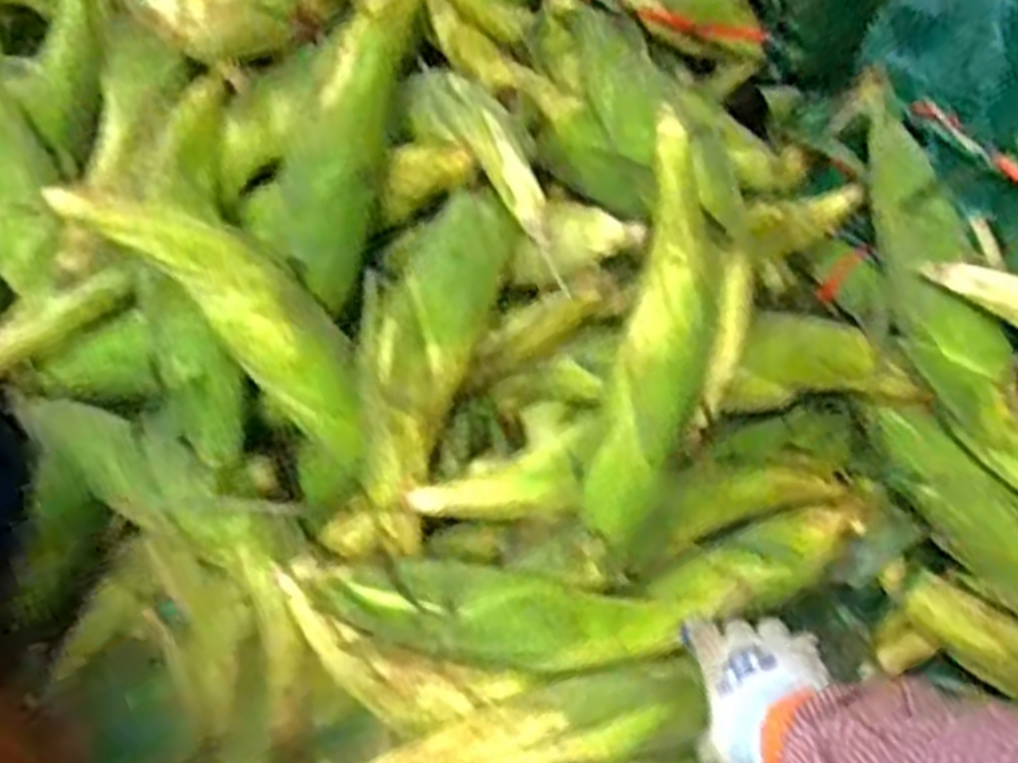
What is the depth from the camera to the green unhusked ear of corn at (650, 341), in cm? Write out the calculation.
Edges: (696, 174), (614, 566)
Physical size across the line of sight ~ 30.3 cm
Size in pixels = sqrt((696 - 614)**2 + (566 - 174)**2) = 400 px
Focal length ~ 1030 px
Depth = focal length * physical size / size in pixels = 1030 * 30.3 / 400 = 78.0 cm
